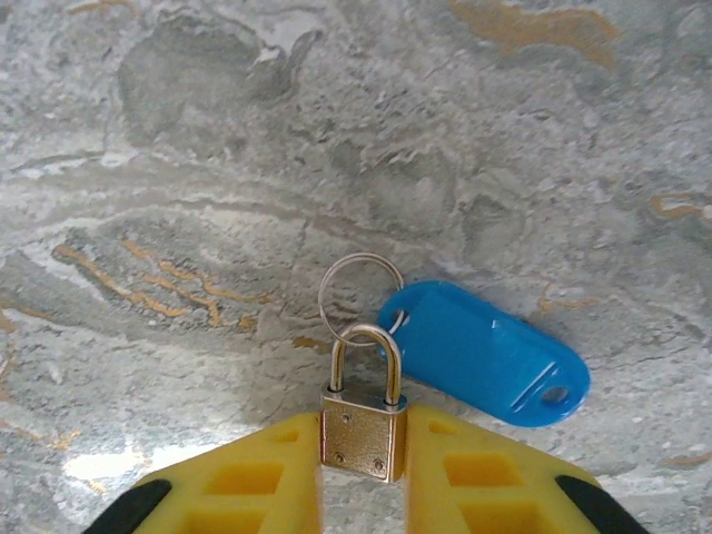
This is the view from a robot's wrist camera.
Q: Which way, left or right, should the blue key tag at (484,354) be dragged across the image to reach the padlock at (358,441)?
A: Left.
Q: Is the blue key tag at (484,354) down or up from the padlock at (358,441), going by the image?
A: Up.
